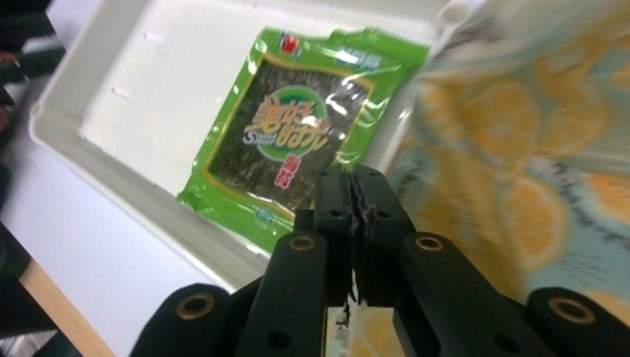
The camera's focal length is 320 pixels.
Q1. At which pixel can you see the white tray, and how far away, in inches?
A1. [127, 89], 12.2 inches

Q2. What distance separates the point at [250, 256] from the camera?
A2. 8.5 inches

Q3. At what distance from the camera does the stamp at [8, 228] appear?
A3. I can't answer that: there isn't a stamp in the photo.

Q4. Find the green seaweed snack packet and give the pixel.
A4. [297, 134]

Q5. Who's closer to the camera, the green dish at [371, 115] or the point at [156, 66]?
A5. I can't tell, because I don't see any green dish.

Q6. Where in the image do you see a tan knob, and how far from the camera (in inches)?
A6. I can't see the tan knob here.

